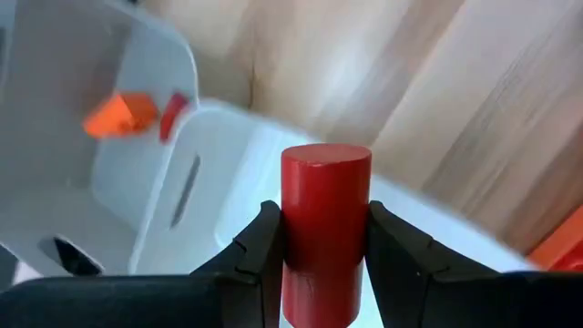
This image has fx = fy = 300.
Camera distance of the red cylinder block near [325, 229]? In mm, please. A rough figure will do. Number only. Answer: 86
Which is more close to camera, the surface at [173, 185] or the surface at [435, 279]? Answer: surface at [435, 279]
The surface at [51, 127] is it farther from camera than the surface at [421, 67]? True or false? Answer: True
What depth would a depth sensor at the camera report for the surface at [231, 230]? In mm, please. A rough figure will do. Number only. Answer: 245
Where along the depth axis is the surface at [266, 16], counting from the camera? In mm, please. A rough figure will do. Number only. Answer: 209
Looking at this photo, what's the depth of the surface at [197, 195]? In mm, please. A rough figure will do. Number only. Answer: 207
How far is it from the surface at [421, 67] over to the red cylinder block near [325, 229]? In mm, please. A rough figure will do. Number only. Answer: 147
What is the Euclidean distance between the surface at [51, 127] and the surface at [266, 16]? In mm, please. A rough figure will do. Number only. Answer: 190
